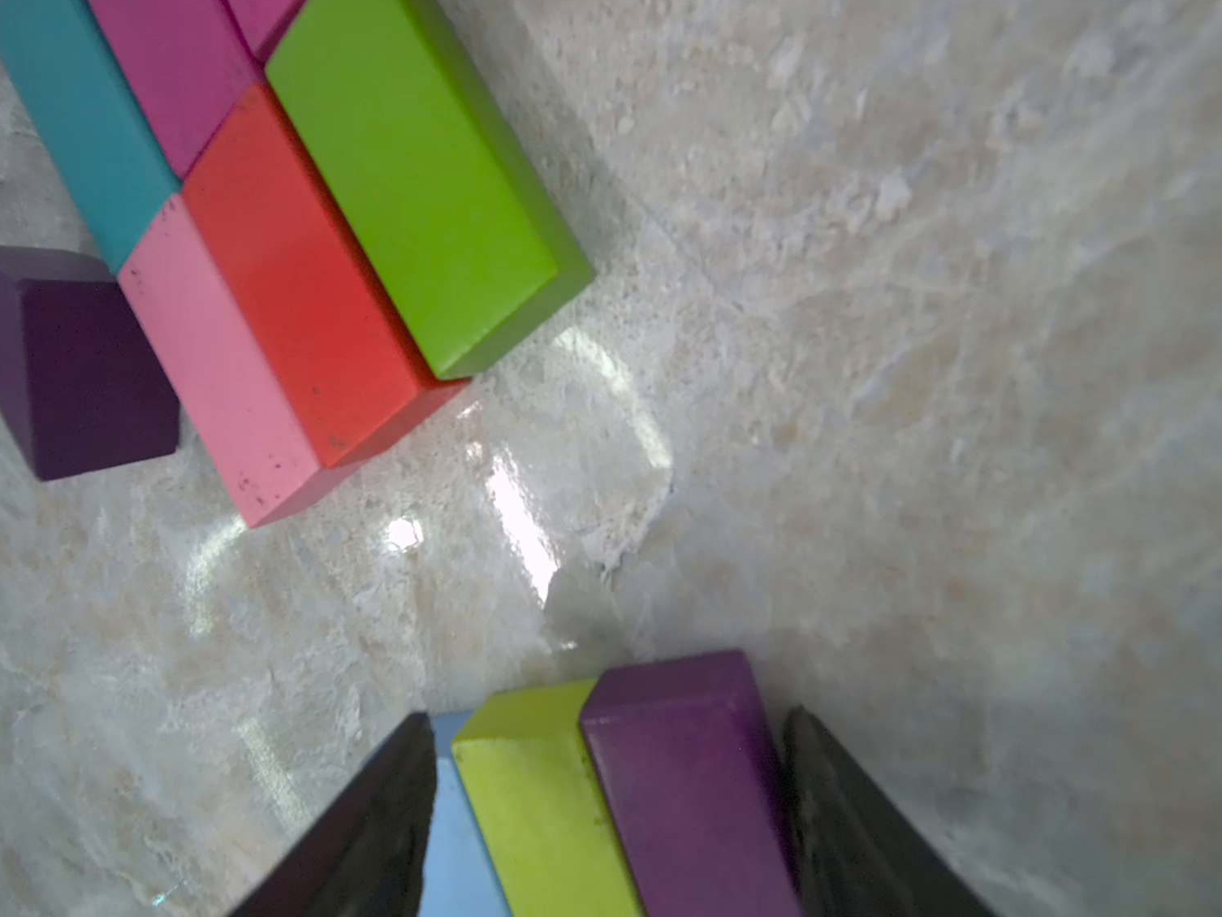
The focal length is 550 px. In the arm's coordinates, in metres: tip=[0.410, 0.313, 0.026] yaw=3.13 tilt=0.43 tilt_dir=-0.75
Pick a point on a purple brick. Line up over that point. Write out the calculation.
Purple brick: at (682, 785)
Where the gripper would land: (621, 741)
Offset right in the picture ≈ 0.011 m
Offset up in the picture ≈ -0.004 m
Picture right, in the arm's axes = (cos(yaw), sin(yaw)) = (cos(3.13), sin(3.13)) = (-1.000, 0.012)
Picture up, in the arm's axes = (-sin(yaw), cos(yaw)) = (-0.012, -1.000)
Move = offset right * picture right + offset up * picture up = 0.011 * (-1.000, 0.012) + (-0.004) * (-0.012, -1.000) = (-0.011, 0.004) m
Goal = tip + move = (0.410, 0.313) + (-0.011, 0.004) = (0.399, 0.317) m
Distance to move = sqrt((-0.011)^2 + 0.004^2) = 0.012 m
Lined up before the move (within 0.02 m)? 0.012 < 0.02, so yes
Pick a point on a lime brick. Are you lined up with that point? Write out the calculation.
Lime brick: at (539, 802)
Where the gripper would land: (621, 741)
Offset right in the picture ≈ -0.015 m
Offset up in the picture ≈ -0.013 m
Picture right, in the arm's axes = (cos(yaw), sin(yaw)) = (cos(3.13), sin(3.13)) = (-1.000, 0.012)
Picture up, in the arm's axes = (-sin(yaw), cos(yaw)) = (-0.012, -1.000)
Move = offset right * picture right + offset up * picture up = -0.015 * (-1.000, 0.012) + (-0.013) * (-0.012, -1.000) = (0.015, 0.013) m
Goal = tip + move = (0.410, 0.313) + (0.015, 0.013) = (0.425, 0.326) m
Distance to move = sqrt(0.015^2 + 0.013^2) = 0.01985 m
Lined up (within 0.02 m)? 0.01985 < 0.02, so yes
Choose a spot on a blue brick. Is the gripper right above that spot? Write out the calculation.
Blue brick: at (459, 862)
Where the gripper would land: (621, 741)
Offset right in the picture ≈ -0.034 m
Offset up in the picture ≈ -0.033 m
Picture right, in the arm's axes = (cos(yaw), sin(yaw)) = (cos(3.13), sin(3.13)) = (-1.000, 0.012)
Picture up, in the arm's axes = (-sin(yaw), cos(yaw)) = (-0.012, -1.000)
Move = offset right * picture right + offset up * picture up = -0.034 * (-1.000, 0.012) + (-0.033) * (-0.012, -1.000) = (0.034, 0.033) m
Goal = tip + move = (0.410, 0.313) + (0.034, 0.033) = (0.444, 0.346) m
Distance to move = sqrt(0.034^2 + 0.033^2) = 0.047 m
Lined up (within 0.02 m)? 0.047 >= 0.02, so no
